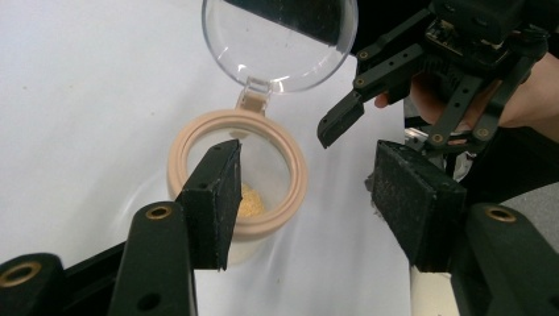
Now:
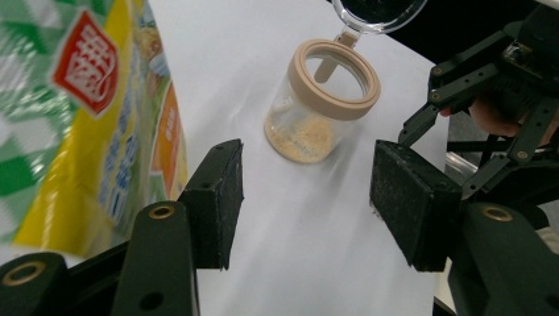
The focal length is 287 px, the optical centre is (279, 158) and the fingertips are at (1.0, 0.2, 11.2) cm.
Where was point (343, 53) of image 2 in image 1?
[251, 124]
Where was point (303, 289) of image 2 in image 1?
out of view
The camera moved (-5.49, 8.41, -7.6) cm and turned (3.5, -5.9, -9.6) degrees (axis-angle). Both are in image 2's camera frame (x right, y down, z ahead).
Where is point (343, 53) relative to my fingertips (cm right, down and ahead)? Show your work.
Same point in image 1: (251, 124)
Lens distortion: small
With the camera's turn undone = (251, 124) rotated by (-3.5, 5.9, 9.6) degrees = (285, 140)
Shift in y = 140 - 53 = 87 px
Pixels from centre = 140 - 158 = -18 px
Depth = (focal length × move down - pixels from centre × move ahead) / shift = (287 × 8.41 - (-18) × (-7.6)) / 87 = (2413.67 - 136.8) / 87 = 2276.87 / 87 = 26.2 cm
Right of the camera = (x - centre x) × depth / focal length = (343 - 279) × 26.2 / 287 = 5.8 cm
Down from the camera = (y - centre y) × depth / focal length = (53 - 158) × 26.2 / 287 = -9.6 cm
From the fingertips = (right, down, depth) - fingertips = (5.8, -9.6, 26.2) - (1.0, 0.2, 11.2) = (4.8, -9.8, 15.0) cm
Between the fingers? no
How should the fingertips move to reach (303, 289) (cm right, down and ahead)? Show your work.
Same point in image 1: out of view, so can't triangulate
Depth by eye ≈ 23.4 cm
Right of the camera = (x - centre x) × depth / focal length = (303 - 279) × 23.4 / 287 = 2.0 cm
Down from the camera = (y - centre y) × depth / focal length = (289 - 158) × 23.4 / 287 = 10.7 cm
From the fingertips = (right, down, depth) - fingertips = (2.0, 10.7, 23.4) - (1.0, 0.2, 11.2) = (1.0, 10.5, 12.2) cm
Between the fingers? no
